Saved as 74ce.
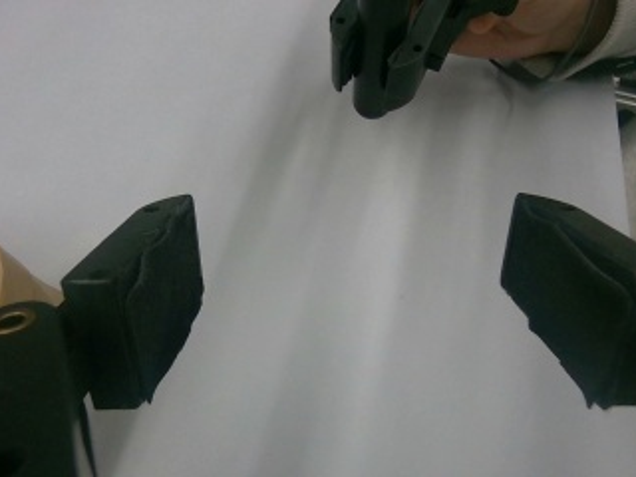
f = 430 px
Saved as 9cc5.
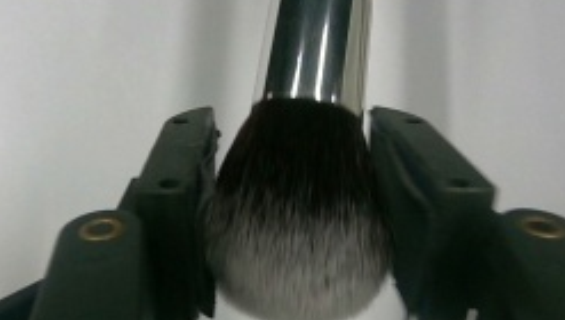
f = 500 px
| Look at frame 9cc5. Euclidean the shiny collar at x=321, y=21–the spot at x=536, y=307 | 6.9cm. |
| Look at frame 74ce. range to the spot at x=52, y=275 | 23.1cm. |
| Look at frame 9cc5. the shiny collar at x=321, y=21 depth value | 10.7cm. |
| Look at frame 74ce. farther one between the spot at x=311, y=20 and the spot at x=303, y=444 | The spot at x=311, y=20. |
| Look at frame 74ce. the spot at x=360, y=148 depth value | 27.9cm. |
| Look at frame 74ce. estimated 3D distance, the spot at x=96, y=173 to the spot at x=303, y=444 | 19.7cm. |
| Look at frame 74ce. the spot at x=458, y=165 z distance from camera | 27.6cm. |
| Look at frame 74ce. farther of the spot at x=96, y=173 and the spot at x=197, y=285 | The spot at x=96, y=173. |
